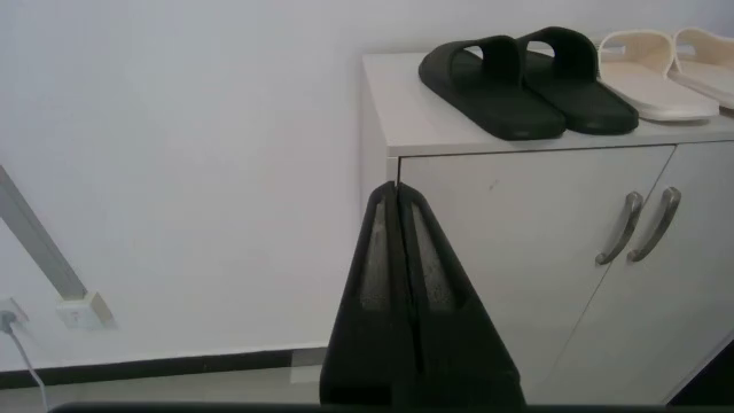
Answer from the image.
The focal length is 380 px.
How far is the surface at [109, 212] from me, looking through this camera? A rough figure will do.
I'd estimate 0.66 metres.
Checking: how far is the surface at [195, 257] from my camera right now? A rough figure will do.
Approximately 0.74 metres.
Find the distance between the surface at [248, 196] and the camera. A rough figure will do.
Approximately 0.67 metres.
How far is the surface at [248, 196] located from the surface at [195, 257]? A rough figure will do.
Around 0.19 metres.
Along the viewing direction, how far away is the surface at [468, 172]? A rough figure will do.
Roughly 0.32 metres from the viewpoint.
Is the surface at [101, 115] nearer to the point the photo was taken from than the surface at [674, 249]? Yes or no?
No.
Please give distance of the surface at [109, 212] from the surface at [509, 274]. A rough figure will do.
It comes to 0.67 metres.
Give me the depth of the surface at [509, 274]. A rough figure will do.
The surface at [509, 274] sits about 0.42 metres away.
